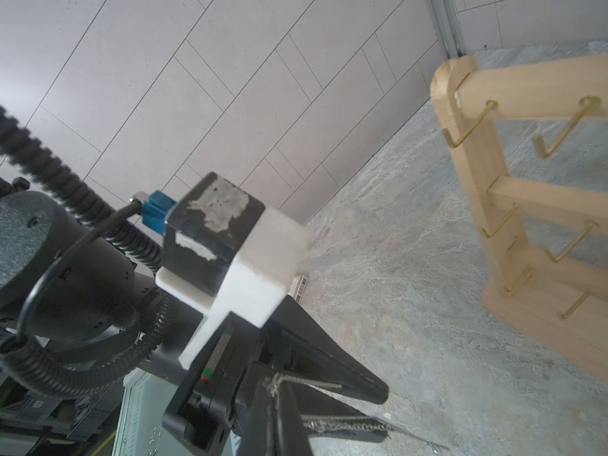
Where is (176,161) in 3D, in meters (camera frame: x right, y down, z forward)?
(-0.300, -0.144, 0.571)

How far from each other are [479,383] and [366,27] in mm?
652

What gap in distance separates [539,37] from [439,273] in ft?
1.535

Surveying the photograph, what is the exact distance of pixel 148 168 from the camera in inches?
21.81

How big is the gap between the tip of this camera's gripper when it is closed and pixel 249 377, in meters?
0.045

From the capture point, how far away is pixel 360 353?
1.334ft

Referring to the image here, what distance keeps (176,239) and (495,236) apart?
289 millimetres

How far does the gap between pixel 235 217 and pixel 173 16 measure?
0.564m

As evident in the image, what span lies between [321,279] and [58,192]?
49.0cm

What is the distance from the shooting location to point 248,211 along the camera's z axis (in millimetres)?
97

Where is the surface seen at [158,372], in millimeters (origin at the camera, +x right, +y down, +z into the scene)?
(-96, 89, 153)

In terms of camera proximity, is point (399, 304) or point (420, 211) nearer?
point (399, 304)

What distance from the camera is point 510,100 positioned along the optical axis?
16.0 centimetres

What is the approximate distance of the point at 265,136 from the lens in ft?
2.053

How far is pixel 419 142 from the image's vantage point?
59.0cm

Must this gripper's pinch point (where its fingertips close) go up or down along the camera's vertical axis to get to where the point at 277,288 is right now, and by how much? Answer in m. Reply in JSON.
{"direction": "up", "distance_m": 0.035}

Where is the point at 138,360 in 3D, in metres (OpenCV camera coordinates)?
(-0.095, 0.071, 0.132)

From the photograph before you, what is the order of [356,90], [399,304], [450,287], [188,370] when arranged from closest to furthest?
[188,370]
[450,287]
[399,304]
[356,90]

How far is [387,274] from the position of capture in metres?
0.457

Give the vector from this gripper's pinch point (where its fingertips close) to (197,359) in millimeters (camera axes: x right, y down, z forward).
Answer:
(-48, 13, 41)

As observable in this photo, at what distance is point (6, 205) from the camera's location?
0.113 meters

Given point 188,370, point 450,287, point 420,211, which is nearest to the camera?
point 188,370

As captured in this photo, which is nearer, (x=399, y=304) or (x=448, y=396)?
(x=448, y=396)

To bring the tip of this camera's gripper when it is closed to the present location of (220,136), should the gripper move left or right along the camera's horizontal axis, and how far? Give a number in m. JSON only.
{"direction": "left", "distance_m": 0.188}

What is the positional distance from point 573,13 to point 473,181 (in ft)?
1.619

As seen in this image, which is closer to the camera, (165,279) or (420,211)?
(165,279)

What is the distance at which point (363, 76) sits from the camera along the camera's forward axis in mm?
653
